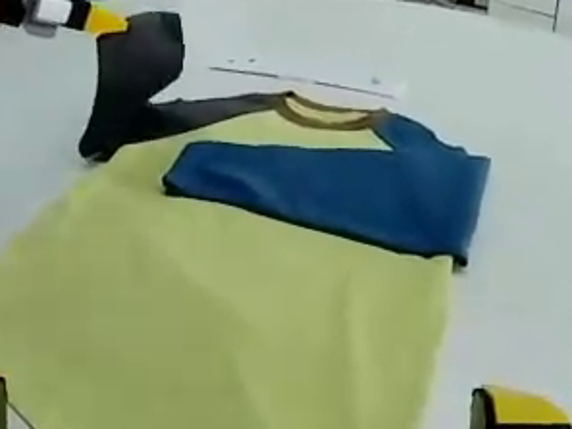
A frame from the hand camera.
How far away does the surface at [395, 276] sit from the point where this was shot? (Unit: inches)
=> 10.9in
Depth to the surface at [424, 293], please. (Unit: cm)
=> 26.3cm
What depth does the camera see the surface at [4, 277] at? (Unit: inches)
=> 11.0in
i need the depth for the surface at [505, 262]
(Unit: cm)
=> 28.0cm
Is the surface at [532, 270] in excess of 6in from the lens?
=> yes
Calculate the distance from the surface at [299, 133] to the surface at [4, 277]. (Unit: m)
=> 0.319m
